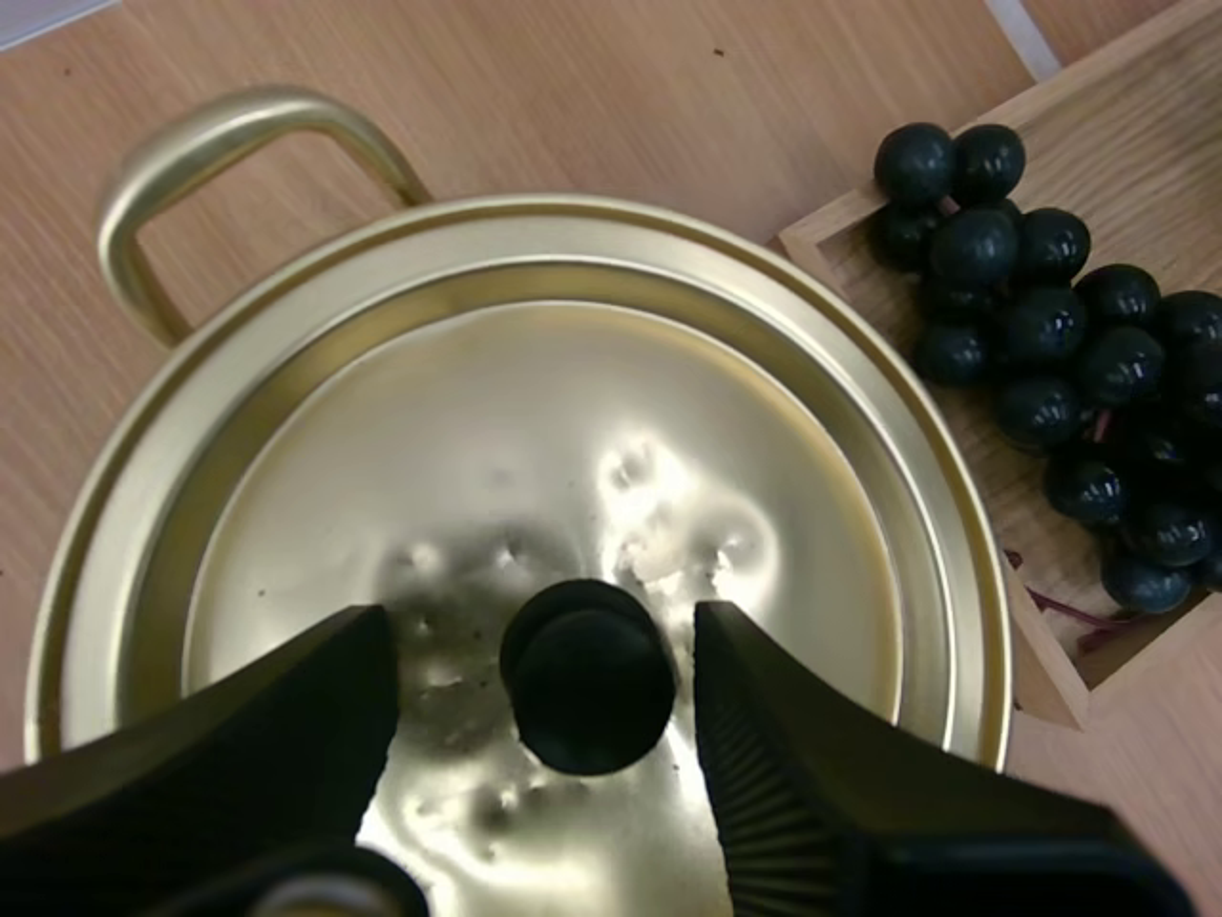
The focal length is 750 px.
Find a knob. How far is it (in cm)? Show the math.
Pixel: (587, 677)
Endpoints: (511, 700), (670, 653)
Apparent size = sqrt((670 - 511)^2 + (700 - 653)^2) = 166 px
Physical size ≈ 2.4 cm
Distance from the camera = focal length * physical size / apparent size = 750 * 2.4 / 166 = 10.8 cm
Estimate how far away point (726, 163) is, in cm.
22.7
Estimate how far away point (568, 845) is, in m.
0.128
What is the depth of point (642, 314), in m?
0.146
